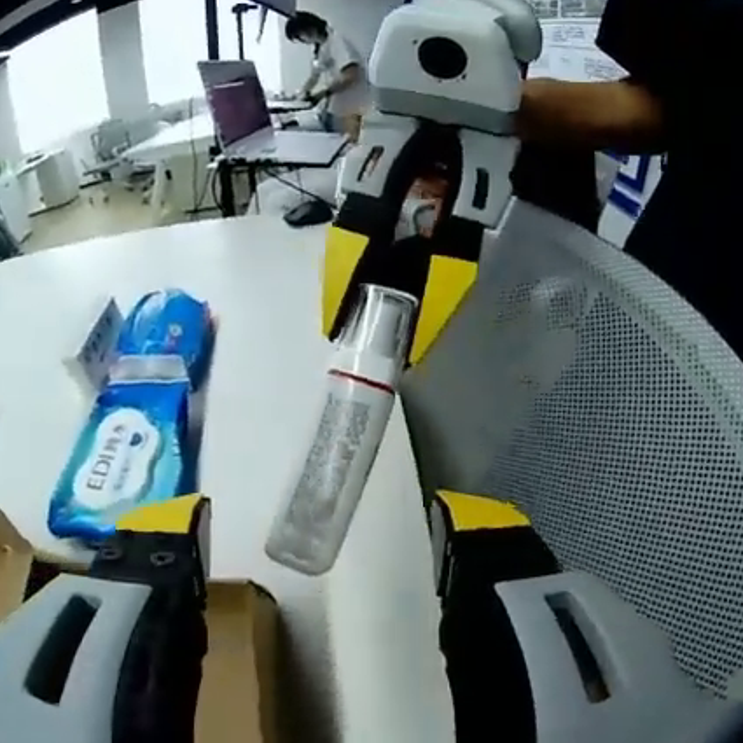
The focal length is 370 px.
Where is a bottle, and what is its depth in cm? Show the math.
Pixel: (368, 364)
Edges: (320, 421), (379, 442)
Apparent size = √((379 − 320)² + (442 − 421)²) = 63 px
Real size ≈ 2.4 cm
Depth = focal length × real size / apparent size = 370 × 2.4 / 63 = 14.1 cm
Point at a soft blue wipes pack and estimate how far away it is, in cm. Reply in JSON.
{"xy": [130, 460], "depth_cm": 27.6}
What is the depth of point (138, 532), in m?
0.08
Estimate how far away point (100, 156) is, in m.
3.51
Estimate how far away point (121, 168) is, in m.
3.57
